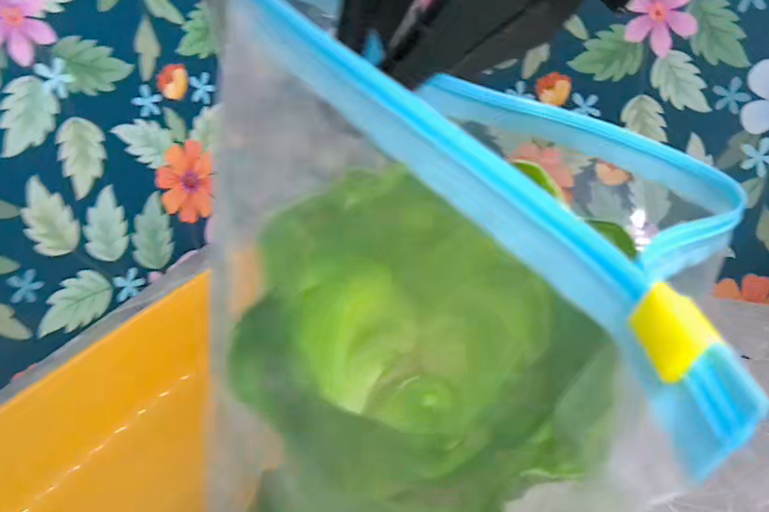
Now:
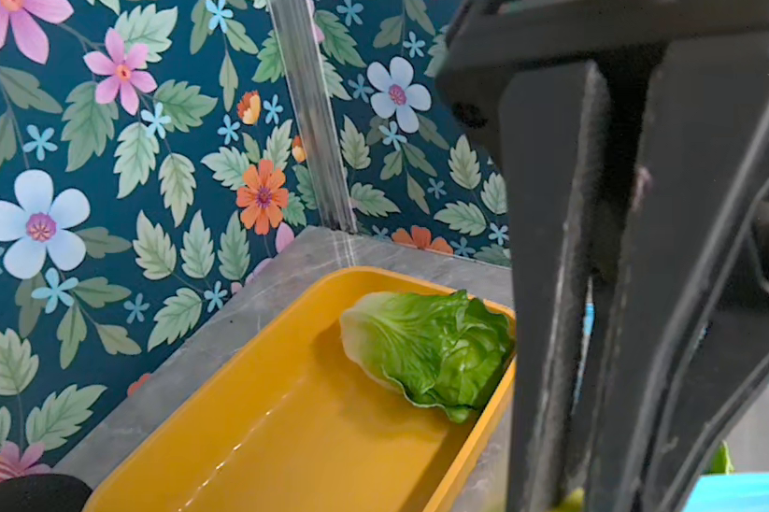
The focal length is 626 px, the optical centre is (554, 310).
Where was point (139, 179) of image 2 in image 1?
[32, 140]
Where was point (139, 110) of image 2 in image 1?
[33, 63]
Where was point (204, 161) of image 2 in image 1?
[115, 131]
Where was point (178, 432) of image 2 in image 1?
[39, 404]
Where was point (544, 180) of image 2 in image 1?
moved
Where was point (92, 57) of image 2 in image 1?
out of view
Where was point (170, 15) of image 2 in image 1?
out of view
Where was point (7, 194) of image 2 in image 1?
out of view
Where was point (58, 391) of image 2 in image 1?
out of view
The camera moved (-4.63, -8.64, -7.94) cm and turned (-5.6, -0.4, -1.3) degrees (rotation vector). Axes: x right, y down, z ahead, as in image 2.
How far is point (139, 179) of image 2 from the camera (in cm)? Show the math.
In image 1: (32, 140)
Lens distortion: small, but non-square pixels can throw off triangulation
Estimated depth: about 62.9 cm
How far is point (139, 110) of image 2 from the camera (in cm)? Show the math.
In image 1: (33, 63)
Lens distortion: small, but non-square pixels can throw off triangulation
Estimated depth: about 61.6 cm
